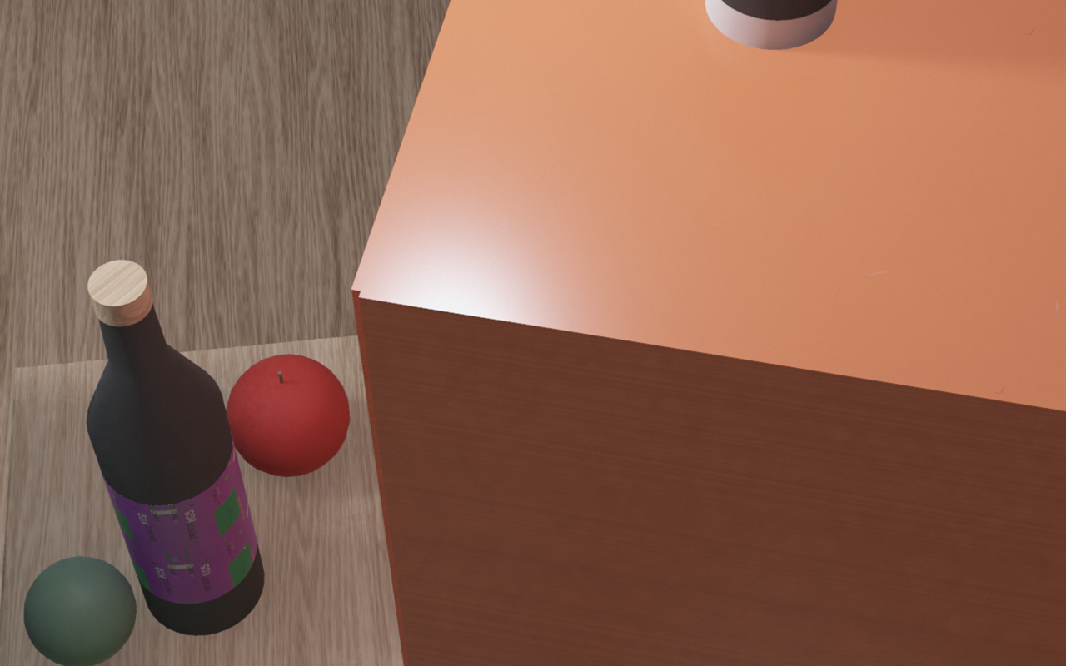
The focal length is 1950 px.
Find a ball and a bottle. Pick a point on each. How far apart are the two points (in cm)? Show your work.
Ball: at (80, 611), depth ~ 114.6 cm
Bottle: at (170, 466), depth ~ 105.8 cm
Gap across the image ~ 11.5 cm
Depth gap = 114.6 - 105.8 = 8.8 cm
Total distance = sqrt(gap across the image**2 + depth gap**2) = sqrt(11.5**2 + 8.8**2) = 14.5 cm
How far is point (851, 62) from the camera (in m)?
0.720
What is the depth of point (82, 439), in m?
1.295
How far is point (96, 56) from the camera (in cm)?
267.2
